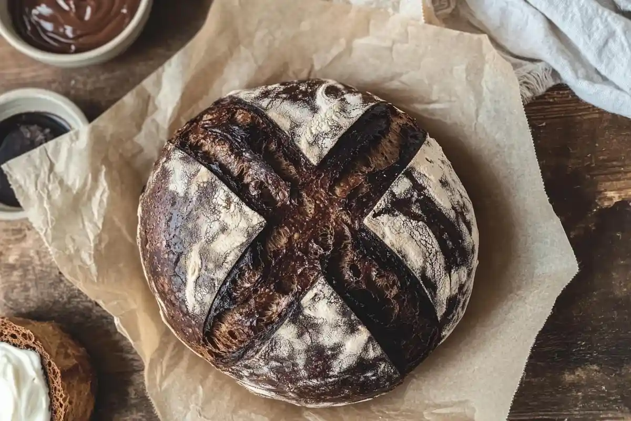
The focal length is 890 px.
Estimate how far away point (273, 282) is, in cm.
55.5
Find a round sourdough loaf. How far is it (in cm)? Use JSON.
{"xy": [307, 241], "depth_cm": 55.6}
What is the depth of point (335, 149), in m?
0.569
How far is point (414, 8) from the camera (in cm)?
62.4
